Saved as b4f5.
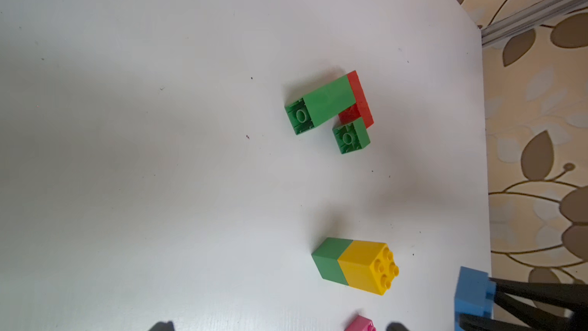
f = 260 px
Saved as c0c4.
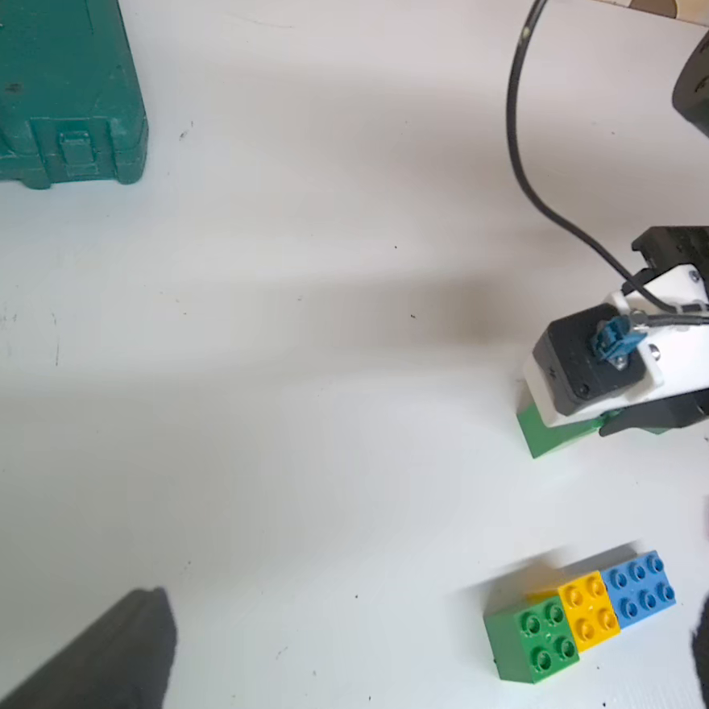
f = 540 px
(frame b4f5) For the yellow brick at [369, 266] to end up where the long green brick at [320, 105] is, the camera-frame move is 3.7 cm to the left, 14.4 cm up and 3.7 cm forward.
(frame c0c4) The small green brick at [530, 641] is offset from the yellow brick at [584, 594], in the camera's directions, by 3.4 cm to the left, 1.4 cm down and 1.9 cm back.
